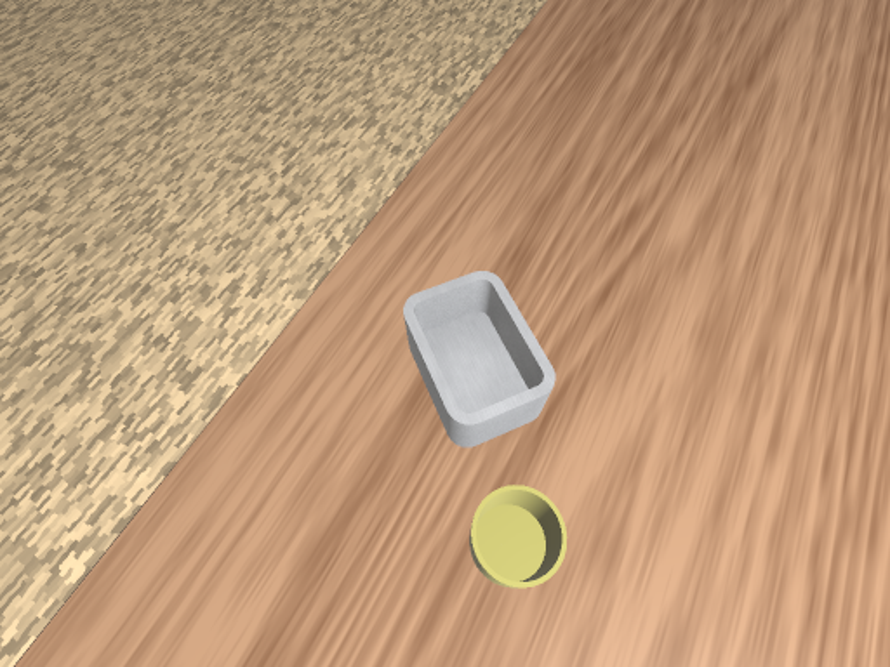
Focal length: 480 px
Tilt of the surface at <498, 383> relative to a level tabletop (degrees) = 0 deg
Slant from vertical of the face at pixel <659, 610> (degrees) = 90 deg
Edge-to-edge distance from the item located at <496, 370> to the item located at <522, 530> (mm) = 41 mm
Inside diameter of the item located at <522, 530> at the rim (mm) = 49 mm
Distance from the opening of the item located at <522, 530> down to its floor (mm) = 51 mm
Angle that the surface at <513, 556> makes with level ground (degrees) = 0 deg
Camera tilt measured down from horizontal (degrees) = 62 deg
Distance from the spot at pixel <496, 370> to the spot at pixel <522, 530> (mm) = 115 mm
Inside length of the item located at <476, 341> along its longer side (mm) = 92 mm
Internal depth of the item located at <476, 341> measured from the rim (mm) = 47 mm
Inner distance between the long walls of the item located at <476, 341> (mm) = 62 mm
